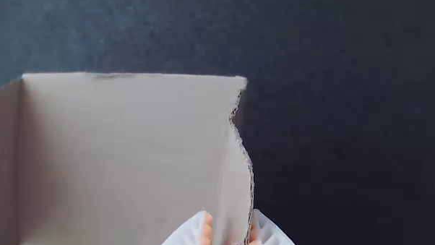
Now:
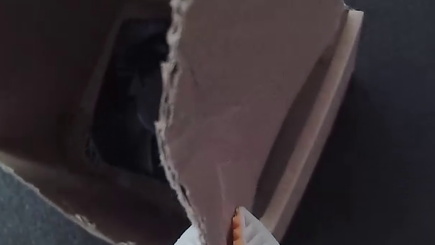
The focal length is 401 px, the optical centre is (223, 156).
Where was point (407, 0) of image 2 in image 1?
[321, 219]
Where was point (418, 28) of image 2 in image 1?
out of view
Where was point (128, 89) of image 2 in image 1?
out of view
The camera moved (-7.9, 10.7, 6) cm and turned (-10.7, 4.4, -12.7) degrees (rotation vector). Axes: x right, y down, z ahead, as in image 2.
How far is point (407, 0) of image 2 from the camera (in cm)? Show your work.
Match in image 1: (321, 219)
Lens distortion: too large to triangulate
Depth ≈ 21.5 cm
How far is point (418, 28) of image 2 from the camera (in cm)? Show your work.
Match in image 1: out of view, so can't triangulate
Depth ≈ 21.2 cm
